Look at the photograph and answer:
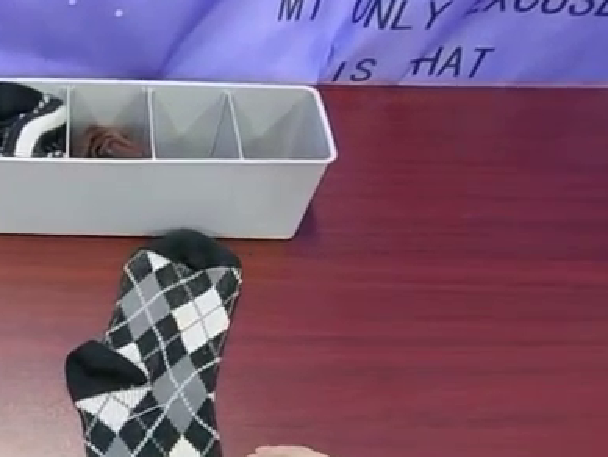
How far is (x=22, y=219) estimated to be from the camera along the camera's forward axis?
456 millimetres

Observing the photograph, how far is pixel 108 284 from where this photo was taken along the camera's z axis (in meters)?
0.47

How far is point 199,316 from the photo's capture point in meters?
0.47

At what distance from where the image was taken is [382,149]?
65.6cm

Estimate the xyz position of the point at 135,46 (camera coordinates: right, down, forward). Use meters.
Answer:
(-0.132, -0.163, 0.612)

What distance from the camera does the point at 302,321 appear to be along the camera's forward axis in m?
0.49

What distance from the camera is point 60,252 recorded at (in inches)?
18.84

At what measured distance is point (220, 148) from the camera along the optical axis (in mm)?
550

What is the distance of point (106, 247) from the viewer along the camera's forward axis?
0.49 meters

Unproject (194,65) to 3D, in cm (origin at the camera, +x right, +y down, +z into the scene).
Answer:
(-9.0, -15.0, 64.8)

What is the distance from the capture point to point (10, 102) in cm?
48.6
